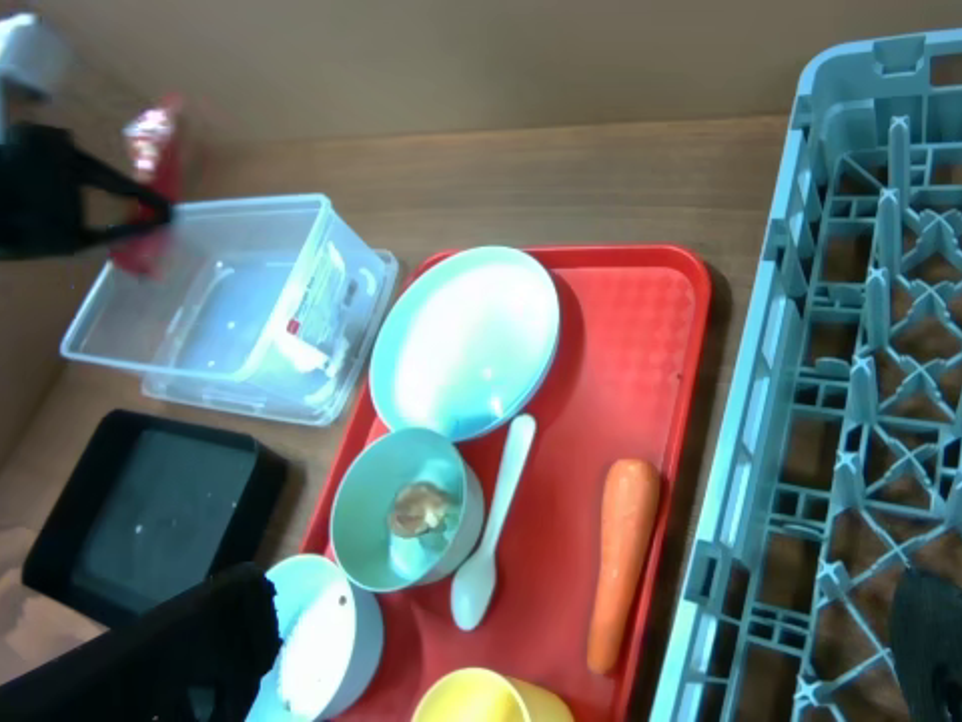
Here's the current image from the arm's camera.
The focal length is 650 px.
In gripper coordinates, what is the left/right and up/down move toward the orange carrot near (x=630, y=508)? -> 2.9 cm to the right; 18.2 cm down
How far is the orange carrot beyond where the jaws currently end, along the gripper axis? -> ~26.0 cm
